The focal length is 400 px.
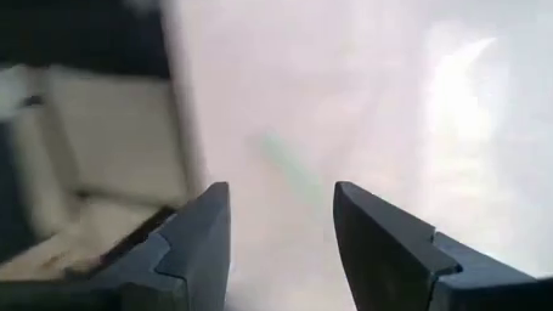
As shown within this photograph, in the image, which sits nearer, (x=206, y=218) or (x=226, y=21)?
(x=206, y=218)

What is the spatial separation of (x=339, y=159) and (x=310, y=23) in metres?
0.111

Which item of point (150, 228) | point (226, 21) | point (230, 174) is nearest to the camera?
point (226, 21)

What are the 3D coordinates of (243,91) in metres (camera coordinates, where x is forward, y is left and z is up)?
(0.336, 0.029, 0.055)

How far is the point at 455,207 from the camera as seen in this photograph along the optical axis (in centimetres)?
30.6

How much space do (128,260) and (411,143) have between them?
10.49 inches

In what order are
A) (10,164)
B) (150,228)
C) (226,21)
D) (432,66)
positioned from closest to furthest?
(432,66) → (226,21) → (150,228) → (10,164)

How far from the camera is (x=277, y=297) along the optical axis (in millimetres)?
426

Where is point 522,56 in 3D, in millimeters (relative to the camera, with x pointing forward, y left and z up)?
(247, -151, 61)

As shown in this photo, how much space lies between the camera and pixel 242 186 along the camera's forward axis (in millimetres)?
382

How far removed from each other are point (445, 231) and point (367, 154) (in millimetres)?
84

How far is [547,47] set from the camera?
0.240 meters

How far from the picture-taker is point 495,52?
252mm

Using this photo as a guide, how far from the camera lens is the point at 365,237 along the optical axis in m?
0.086

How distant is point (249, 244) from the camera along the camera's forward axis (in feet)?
1.346

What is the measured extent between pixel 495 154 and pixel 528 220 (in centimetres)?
5.4

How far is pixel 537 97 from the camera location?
25.3 cm

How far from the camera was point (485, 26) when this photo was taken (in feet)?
0.812

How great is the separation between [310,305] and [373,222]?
1.170 feet

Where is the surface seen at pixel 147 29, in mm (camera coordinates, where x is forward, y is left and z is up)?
(348, 118, 115)

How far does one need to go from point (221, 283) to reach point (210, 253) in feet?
0.055

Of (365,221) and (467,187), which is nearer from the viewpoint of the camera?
(365,221)

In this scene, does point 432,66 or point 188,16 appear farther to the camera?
point 188,16
